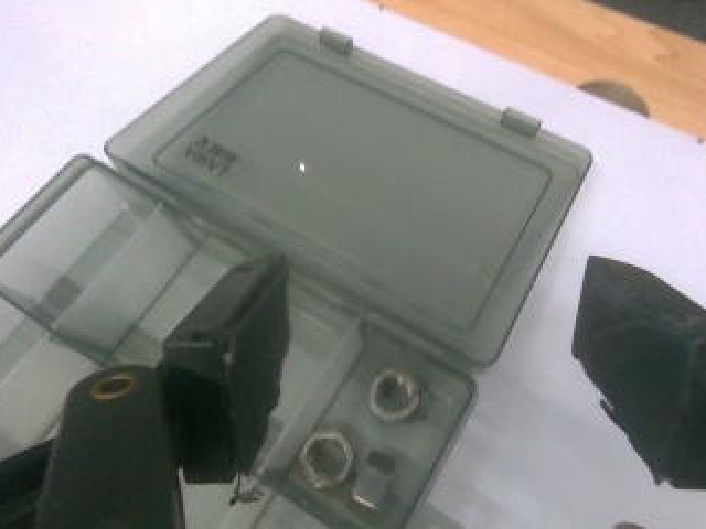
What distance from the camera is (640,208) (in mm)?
228

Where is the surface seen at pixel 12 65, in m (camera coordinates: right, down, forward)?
(-0.203, -0.120, 0.299)

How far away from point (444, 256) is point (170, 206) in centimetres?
12.2

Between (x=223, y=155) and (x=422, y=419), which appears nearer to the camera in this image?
(x=422, y=419)

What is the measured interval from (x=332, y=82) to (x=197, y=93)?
0.245 ft

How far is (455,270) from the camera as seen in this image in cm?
22.1

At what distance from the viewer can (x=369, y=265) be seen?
0.226 metres

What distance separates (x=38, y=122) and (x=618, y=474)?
0.340 meters

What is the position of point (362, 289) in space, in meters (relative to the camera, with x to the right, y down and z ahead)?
(0.005, 0.012, 0.221)

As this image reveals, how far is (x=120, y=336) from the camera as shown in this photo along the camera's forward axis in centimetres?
22.1

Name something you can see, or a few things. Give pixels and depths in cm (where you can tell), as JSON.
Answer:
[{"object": "nuts", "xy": [376, 479], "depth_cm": 18.9}, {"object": "smoky clear plastic compartment box", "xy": [51, 274]}]

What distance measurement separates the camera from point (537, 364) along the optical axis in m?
0.204

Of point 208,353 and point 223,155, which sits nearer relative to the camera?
point 208,353

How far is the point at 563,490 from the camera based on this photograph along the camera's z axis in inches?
7.26

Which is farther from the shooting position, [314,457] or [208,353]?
[314,457]

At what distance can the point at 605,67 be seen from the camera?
0.955ft

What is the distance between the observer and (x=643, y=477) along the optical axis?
7.21 inches

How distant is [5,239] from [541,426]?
23.4 centimetres
